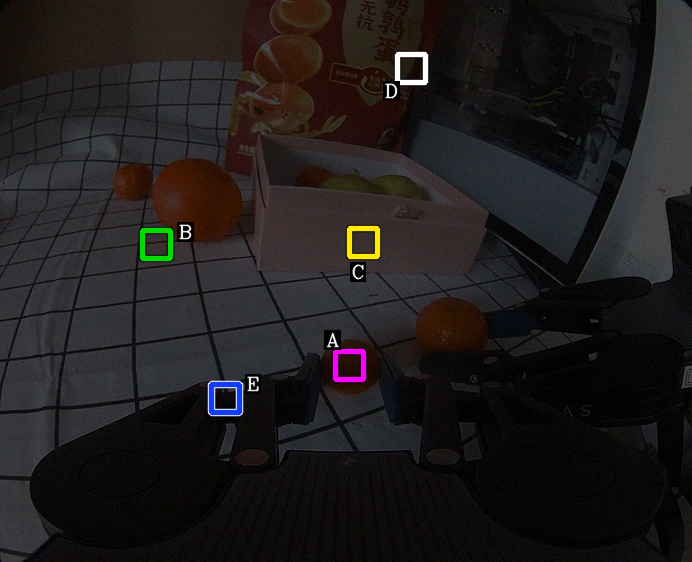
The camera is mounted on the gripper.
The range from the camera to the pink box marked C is 9.9 in.
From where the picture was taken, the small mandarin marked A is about 5.7 in away.
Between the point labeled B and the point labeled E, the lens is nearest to the point labeled E.
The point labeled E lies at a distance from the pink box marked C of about 7.1 in.
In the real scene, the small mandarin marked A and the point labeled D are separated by 16.6 in, point to point.
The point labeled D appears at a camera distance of 14.7 in.
